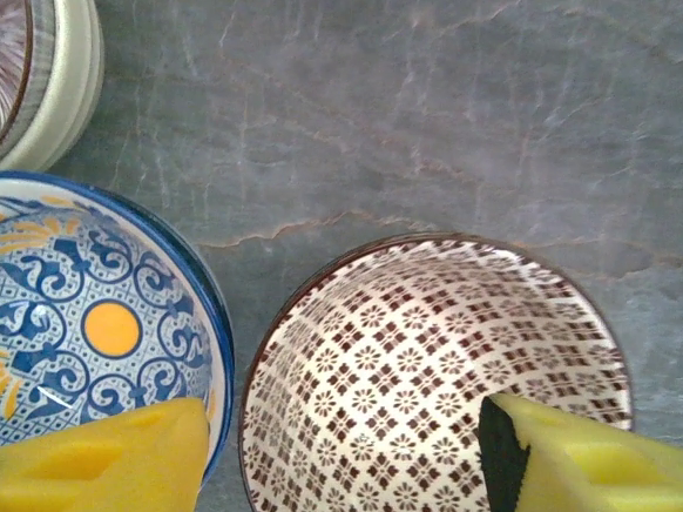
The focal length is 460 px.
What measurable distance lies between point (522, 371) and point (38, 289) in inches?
7.36

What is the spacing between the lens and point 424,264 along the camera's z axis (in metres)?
0.15

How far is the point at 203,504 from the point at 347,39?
0.22 metres

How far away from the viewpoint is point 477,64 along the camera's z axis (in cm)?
19.0

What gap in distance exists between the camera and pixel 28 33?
11.8 centimetres

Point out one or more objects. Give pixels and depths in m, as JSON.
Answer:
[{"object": "blue-and-white bowl", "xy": [68, 320], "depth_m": 0.181}, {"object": "brown-patterned bowl", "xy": [433, 366], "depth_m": 0.186}]

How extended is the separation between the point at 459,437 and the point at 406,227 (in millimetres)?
88

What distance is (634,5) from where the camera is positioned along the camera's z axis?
0.609ft

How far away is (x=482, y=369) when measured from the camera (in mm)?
183

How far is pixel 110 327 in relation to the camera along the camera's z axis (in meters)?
0.18

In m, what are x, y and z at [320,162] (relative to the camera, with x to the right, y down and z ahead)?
(-0.009, -0.040, 0.197)

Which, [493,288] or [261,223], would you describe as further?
[261,223]

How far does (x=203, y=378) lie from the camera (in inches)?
6.50

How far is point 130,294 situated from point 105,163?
0.204 feet

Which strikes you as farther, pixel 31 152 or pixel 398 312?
pixel 398 312

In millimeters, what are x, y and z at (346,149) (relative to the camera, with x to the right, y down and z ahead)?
(2, -45, 196)

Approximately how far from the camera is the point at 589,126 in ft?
0.63
